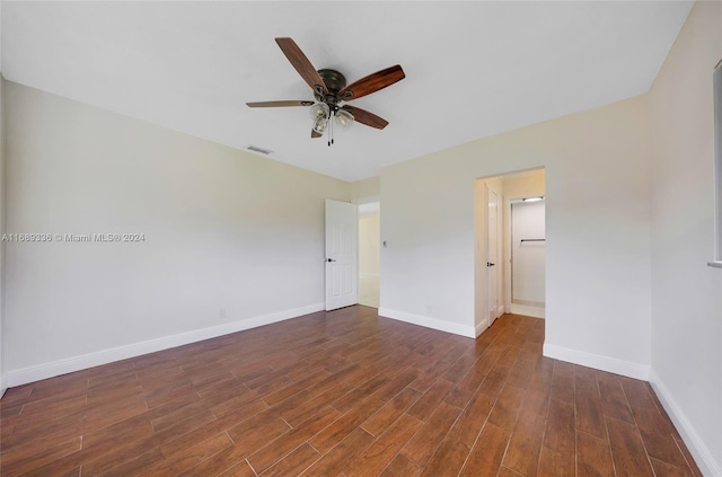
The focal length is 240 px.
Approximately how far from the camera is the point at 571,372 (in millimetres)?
2328

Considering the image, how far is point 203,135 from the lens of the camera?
122 inches

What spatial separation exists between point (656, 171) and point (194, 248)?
4.93 meters

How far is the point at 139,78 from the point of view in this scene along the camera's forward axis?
6.65 ft

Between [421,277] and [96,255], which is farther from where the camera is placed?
[421,277]

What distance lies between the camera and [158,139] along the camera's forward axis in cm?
284

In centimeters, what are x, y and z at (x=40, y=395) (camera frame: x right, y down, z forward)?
(-271, 132, 199)

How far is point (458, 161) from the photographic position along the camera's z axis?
3332 mm

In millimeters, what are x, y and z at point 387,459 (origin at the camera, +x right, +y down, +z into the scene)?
(157, 1312, 1401)

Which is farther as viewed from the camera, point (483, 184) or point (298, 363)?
point (483, 184)

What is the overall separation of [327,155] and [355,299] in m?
2.98

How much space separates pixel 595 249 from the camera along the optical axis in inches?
94.8

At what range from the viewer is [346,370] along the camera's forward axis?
2400 millimetres

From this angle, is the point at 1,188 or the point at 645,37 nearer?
the point at 645,37

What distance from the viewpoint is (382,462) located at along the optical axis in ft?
4.52

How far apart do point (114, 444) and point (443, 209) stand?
3.85 meters

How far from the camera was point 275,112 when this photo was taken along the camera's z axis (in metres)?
2.52

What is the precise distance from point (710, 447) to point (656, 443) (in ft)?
0.96

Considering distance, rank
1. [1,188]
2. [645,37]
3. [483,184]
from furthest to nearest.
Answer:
[483,184] → [1,188] → [645,37]

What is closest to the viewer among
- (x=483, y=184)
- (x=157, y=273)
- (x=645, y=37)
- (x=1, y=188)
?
(x=645, y=37)

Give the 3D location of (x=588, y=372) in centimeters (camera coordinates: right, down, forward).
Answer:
(224, 132, 232)

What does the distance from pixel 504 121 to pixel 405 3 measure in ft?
6.15

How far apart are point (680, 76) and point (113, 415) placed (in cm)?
474
